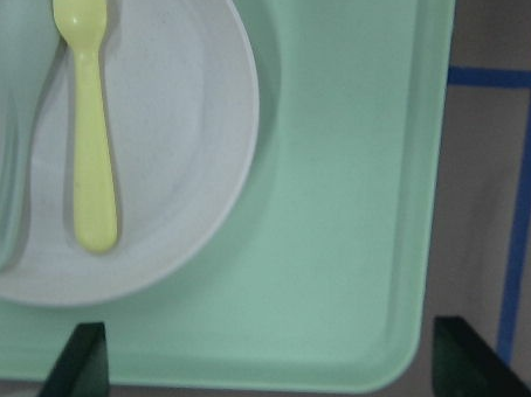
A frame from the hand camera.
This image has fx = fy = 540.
what's the side-to-side gap from the fingers to the plate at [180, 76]
Roughly is fine.
Answer:
About 36 mm to the left, I think.
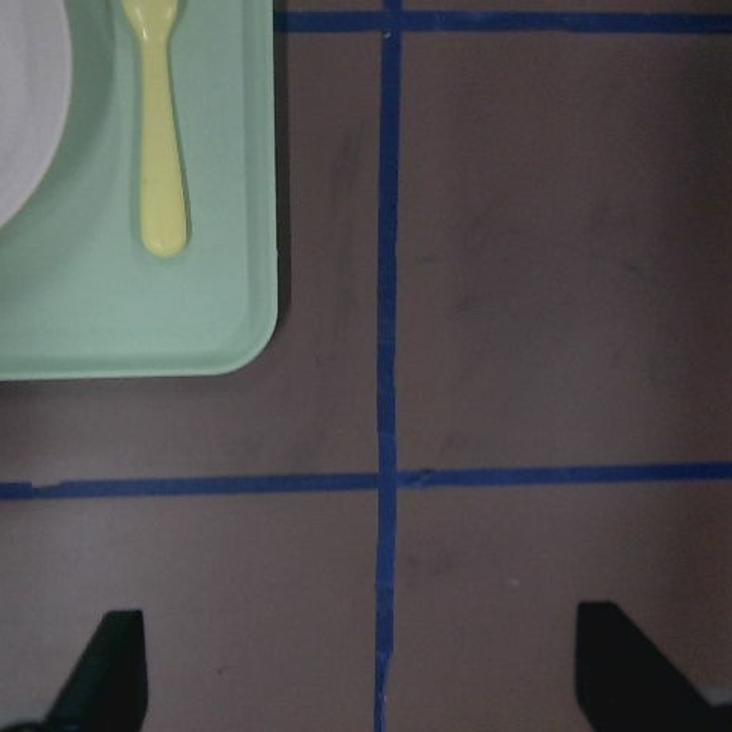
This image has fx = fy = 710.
what's the side-to-side gap from the fingers to the fork at [159, 189]
Roughly is fine.
Answer:
About 85 mm to the left, I think.
